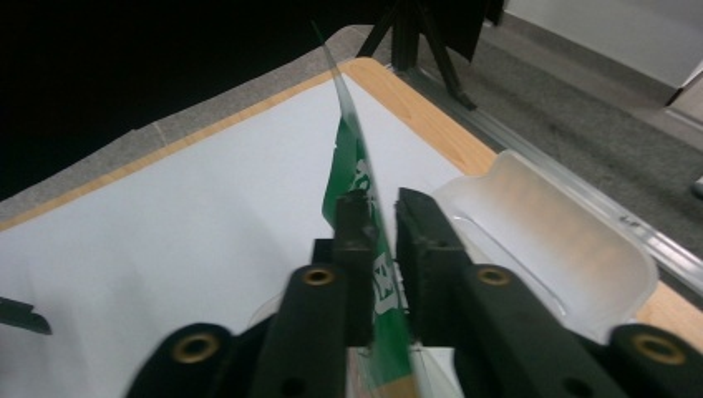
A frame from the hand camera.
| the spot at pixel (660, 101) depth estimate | 135.6 cm |
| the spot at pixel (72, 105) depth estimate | 108.0 cm |
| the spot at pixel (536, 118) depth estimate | 136.1 cm |
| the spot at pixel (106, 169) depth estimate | 125.7 cm |
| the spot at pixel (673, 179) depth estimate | 116.0 cm |
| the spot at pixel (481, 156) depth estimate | 41.5 cm |
